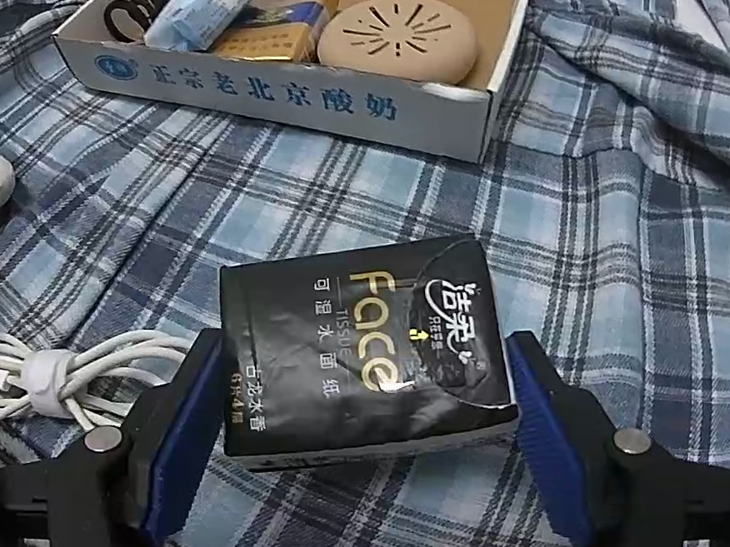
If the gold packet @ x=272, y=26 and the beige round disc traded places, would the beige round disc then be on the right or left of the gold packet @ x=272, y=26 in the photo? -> left
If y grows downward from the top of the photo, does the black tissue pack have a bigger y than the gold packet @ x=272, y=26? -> yes
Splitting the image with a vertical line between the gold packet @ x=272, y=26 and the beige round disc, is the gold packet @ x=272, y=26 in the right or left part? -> left
